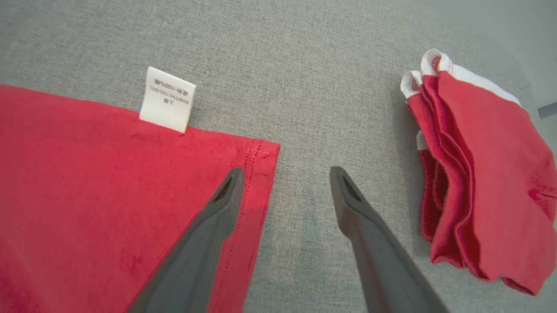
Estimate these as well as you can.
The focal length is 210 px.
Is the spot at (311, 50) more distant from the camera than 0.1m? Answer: yes
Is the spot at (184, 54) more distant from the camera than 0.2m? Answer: no
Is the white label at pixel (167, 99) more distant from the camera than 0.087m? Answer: yes
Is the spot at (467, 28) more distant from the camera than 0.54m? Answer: no
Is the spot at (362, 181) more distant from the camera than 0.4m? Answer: no
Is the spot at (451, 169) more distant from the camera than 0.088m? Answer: yes
